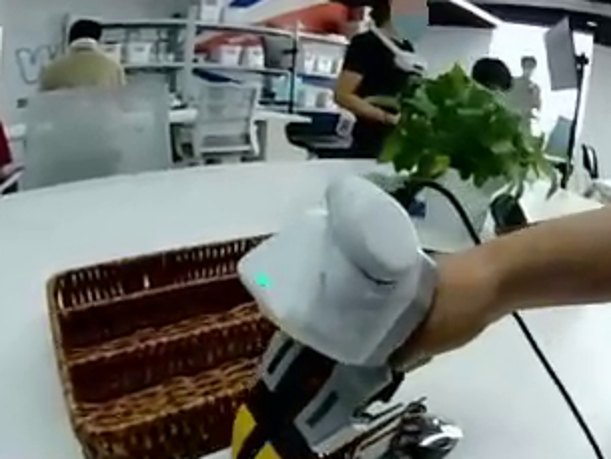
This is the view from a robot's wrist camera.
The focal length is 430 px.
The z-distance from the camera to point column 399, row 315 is 18.8 centimetres.
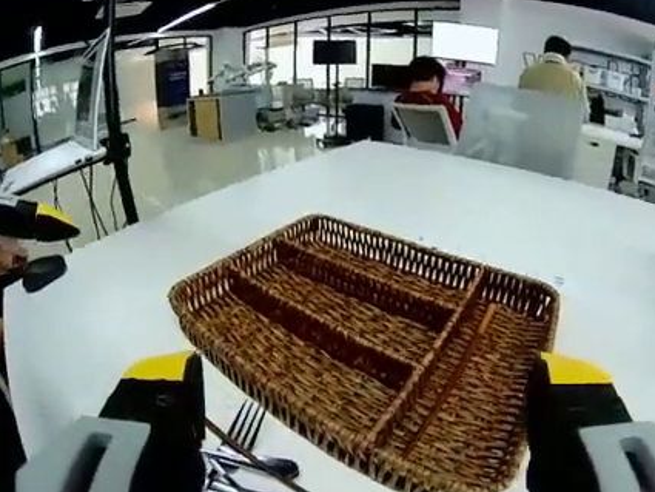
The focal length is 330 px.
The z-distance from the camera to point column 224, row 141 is 454.0 centimetres.
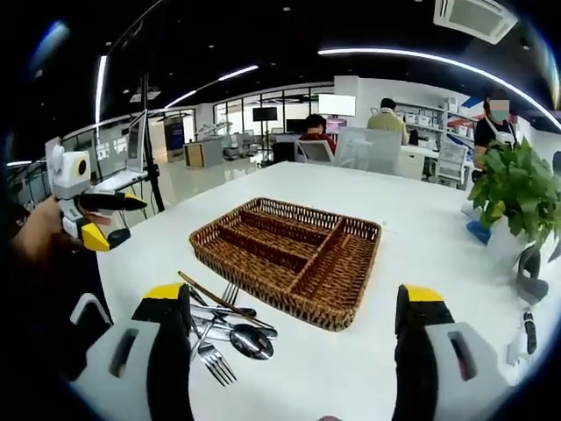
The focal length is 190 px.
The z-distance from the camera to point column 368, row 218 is 50.3 centimetres.
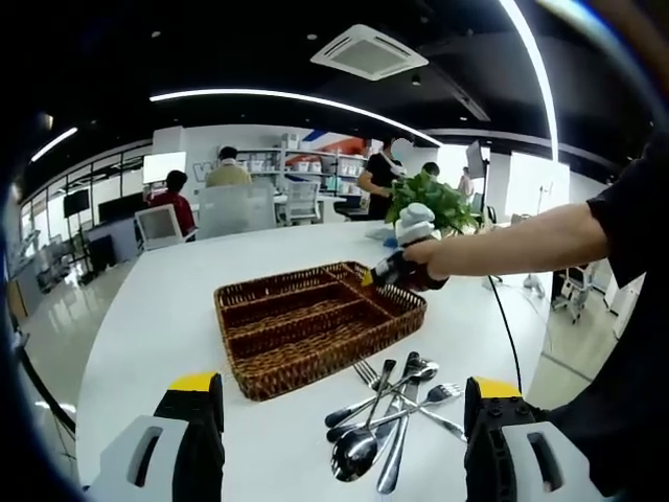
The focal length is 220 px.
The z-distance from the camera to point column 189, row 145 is 294.2 centimetres.
